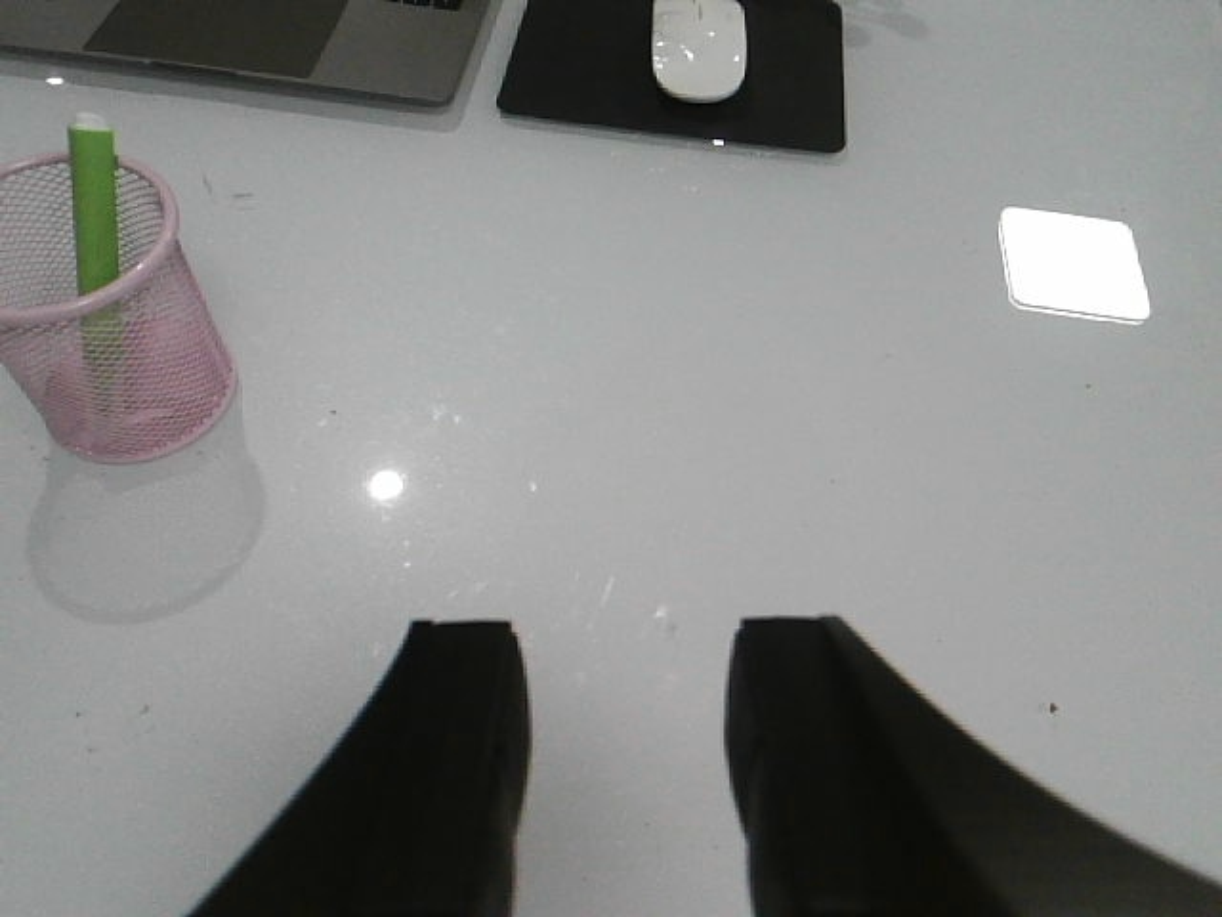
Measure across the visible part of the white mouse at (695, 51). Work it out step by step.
Actual size ≈ 5.5 cm
Opposite edges: (653, 51), (745, 51)
Size in pixels = 745 − 653 = 92 px
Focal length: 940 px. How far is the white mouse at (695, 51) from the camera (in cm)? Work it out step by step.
Depth = focal length × actual size / size in pixels = 940 × 5.5 / 92 = 56.2 cm
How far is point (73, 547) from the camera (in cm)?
38.6
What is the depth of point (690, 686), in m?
0.366
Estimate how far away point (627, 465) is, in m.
0.423
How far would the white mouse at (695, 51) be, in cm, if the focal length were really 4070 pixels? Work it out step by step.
Depth = focal length × actual size / size in pixels = 4070 × 5.5 / 92 = 243.3 cm
